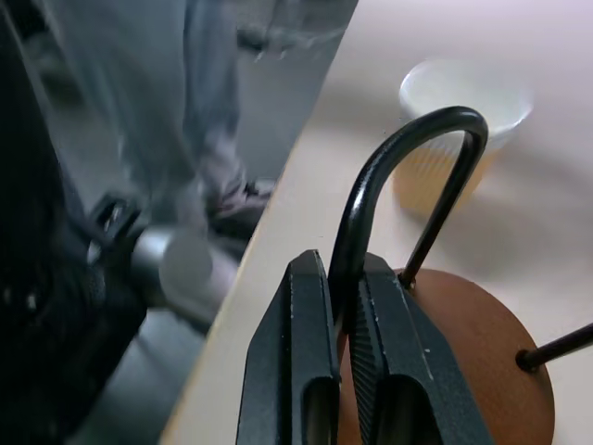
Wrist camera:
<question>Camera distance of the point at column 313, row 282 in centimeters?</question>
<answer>around 7.6 cm</answer>
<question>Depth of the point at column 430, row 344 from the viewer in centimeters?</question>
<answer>around 6.4 cm</answer>
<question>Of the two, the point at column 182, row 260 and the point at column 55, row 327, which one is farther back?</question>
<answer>the point at column 182, row 260</answer>
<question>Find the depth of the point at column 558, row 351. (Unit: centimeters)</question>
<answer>around 13.3 cm</answer>
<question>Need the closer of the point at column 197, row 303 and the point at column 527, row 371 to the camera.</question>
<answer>the point at column 527, row 371</answer>
